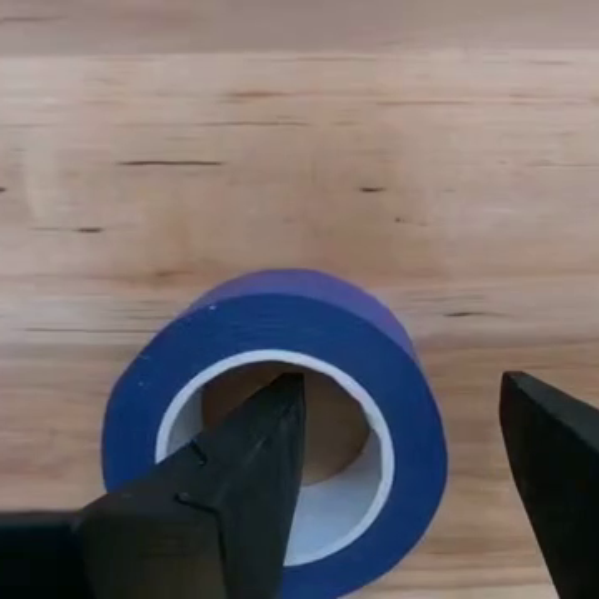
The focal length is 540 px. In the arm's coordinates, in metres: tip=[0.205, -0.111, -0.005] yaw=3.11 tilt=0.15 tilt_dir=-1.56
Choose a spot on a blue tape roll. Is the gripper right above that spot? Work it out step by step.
Blue tape roll: at (393, 393)
Going straight down, the gripper lands at: (412, 394)
Error right in the picture ~ -0.004 m
Error up in the picture ~ 0.005 m
Picture right, in the arm's axes = (cos(yaw), sin(yaw)) = (cos(3.11), sin(3.11)) = (-1.000, 0.032)
Picture up, in the arm's axes = (-sin(yaw), cos(yaw)) = (-0.032, -1.000)
Move = error right * picture right + error up * picture up = -0.004 * (-1.000, 0.032) + 0.005 * (-0.032, -1.000) = (0.004, -0.005) m
New position = tip + move = (0.205, -0.111) + (0.004, -0.005) = (0.209, -0.116) m
Length of the move = sqrt(0.004**2 + (-0.005)**2) = 0.006 m
Lined up (within 0.02 m)? 0.006 < 0.02, so yes
